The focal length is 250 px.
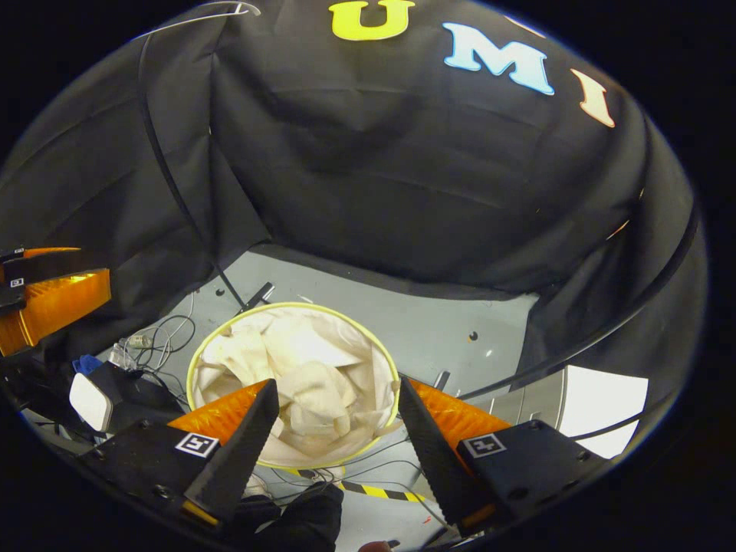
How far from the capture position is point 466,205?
0.69 metres

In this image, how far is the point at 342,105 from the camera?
52.0 centimetres

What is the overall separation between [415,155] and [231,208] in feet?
2.49

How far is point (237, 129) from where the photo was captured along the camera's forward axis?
61.1 cm

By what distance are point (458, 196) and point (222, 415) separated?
77.4 cm

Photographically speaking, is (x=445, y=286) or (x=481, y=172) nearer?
(x=481, y=172)

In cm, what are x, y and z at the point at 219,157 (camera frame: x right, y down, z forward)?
(-54.0, -51.7, 69.6)

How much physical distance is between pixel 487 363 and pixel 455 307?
0.29m

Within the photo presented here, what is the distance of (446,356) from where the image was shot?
809mm

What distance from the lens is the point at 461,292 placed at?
98.7 centimetres

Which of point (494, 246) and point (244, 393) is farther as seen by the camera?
point (494, 246)

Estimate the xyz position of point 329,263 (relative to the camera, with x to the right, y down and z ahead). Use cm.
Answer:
(-16.3, -6.1, 102.8)

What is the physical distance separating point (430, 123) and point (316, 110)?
322mm

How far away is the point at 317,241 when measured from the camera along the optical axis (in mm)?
982

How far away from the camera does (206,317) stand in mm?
755

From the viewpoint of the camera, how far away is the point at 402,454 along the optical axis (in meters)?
0.51

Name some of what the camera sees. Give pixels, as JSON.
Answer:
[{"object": "laundry hamper", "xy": [194, 359]}, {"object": "cream clothes", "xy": [308, 386]}]

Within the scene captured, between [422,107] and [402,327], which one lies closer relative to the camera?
[422,107]
